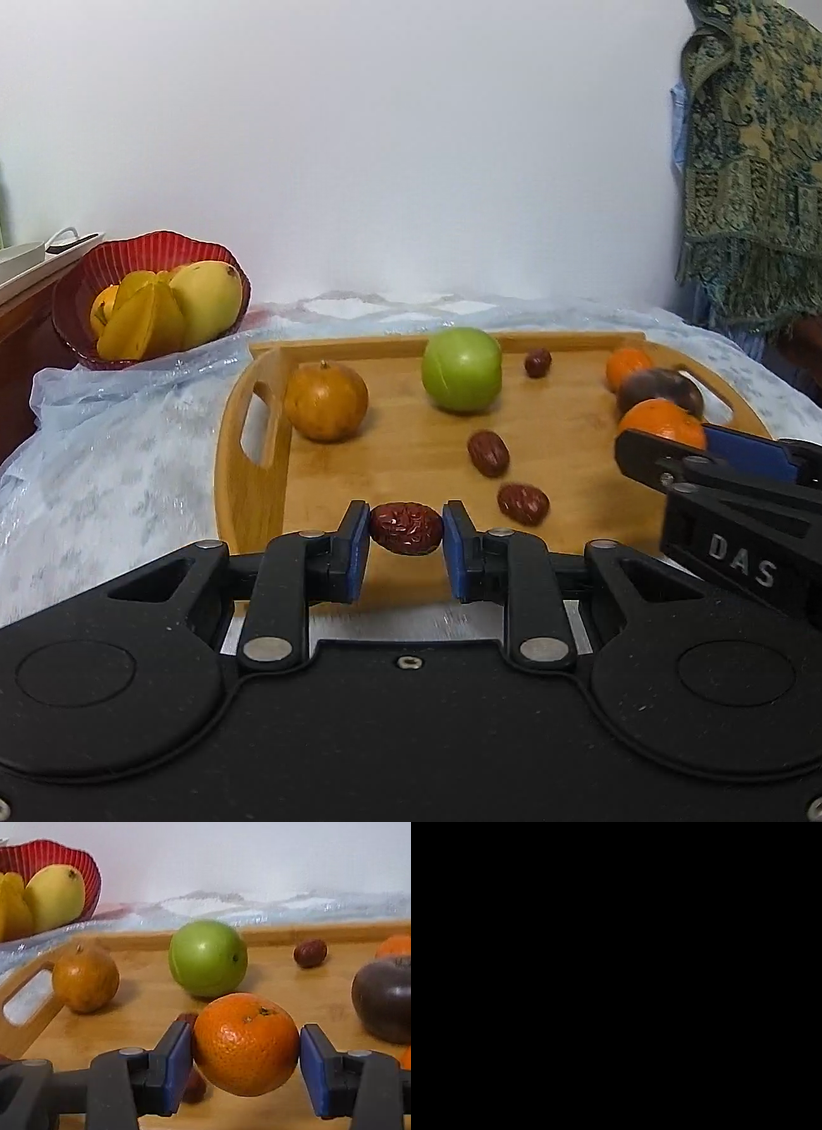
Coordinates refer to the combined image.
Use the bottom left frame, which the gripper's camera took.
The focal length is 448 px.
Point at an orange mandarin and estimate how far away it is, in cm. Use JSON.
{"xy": [246, 1043], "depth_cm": 13.4}
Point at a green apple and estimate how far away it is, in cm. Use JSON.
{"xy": [208, 958], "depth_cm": 31.3}
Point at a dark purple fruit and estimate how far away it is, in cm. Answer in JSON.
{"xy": [402, 998], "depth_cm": 24.7}
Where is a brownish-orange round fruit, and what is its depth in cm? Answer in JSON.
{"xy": [85, 983], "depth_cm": 31.3}
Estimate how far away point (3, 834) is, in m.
0.737
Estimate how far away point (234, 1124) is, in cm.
19.1
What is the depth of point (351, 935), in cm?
41.0
